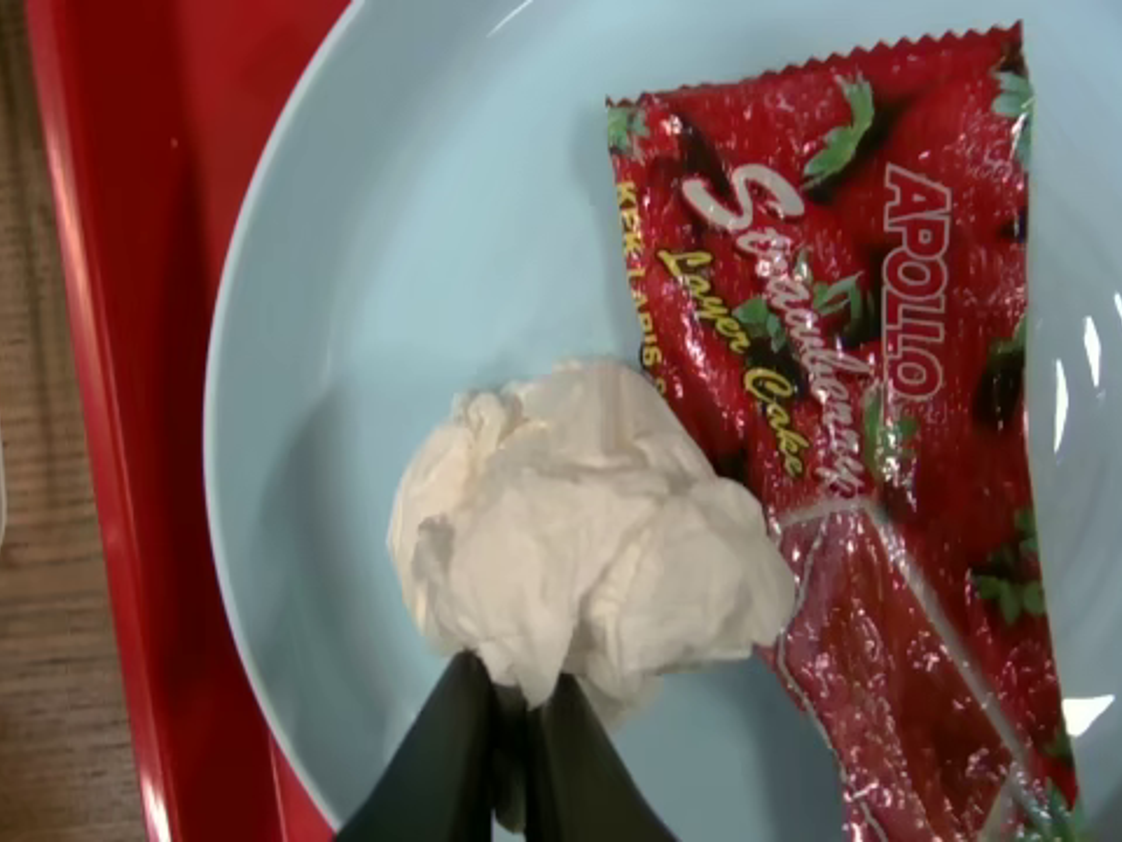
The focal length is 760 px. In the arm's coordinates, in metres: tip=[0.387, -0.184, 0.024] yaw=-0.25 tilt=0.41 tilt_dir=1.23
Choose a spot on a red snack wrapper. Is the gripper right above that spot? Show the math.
Red snack wrapper: at (823, 178)
Going straight down, the gripper lands at: (503, 618)
Gap right in the picture ≈ 0.043 m
Gap up in the picture ≈ 0.067 m
Picture right, in the arm's axes = (cos(yaw), sin(yaw)) = (cos(-0.25), sin(-0.25)) = (0.969, -0.247)
Picture up, in the arm's axes = (-sin(yaw), cos(yaw)) = (0.247, 0.969)
Move = gap right × picture right + gap up × picture up = 0.043 × (0.969, -0.247) + 0.067 × (0.247, 0.969) = (0.058, 0.054) m
Goal = tip + move = (0.387, -0.184) + (0.058, 0.054) = (0.445, -0.130) m
Distance to move = √(0.058² + 0.054²) = 0.079 m
Lined up (within 0.02 m)? 0.079 ≥ 0.02, so no
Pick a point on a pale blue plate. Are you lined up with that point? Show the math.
Pale blue plate: at (424, 277)
Going straight down, the gripper lands at: (503, 618)
Gap right in the picture ≈ -0.013 m
Gap up in the picture ≈ 0.055 m
Picture right, in the arm's axes = (cos(yaw), sin(yaw)) = (cos(-0.25), sin(-0.25)) = (0.969, -0.247)
Picture up, in the arm's axes = (-sin(yaw), cos(yaw)) = (0.247, 0.969)
Move = gap right × picture right + gap up × picture up = -0.013 × (0.969, -0.247) + 0.055 × (0.247, 0.969) = (0.001, 0.057) m
Goal = tip + move = (0.387, -0.184) + (0.001, 0.057) = (0.388, -0.127) m
Distance to move = √(0.001² + 0.057²) = 0.057 m
Lined up (within 0.02 m)? 0.057 ≥ 0.02, so no
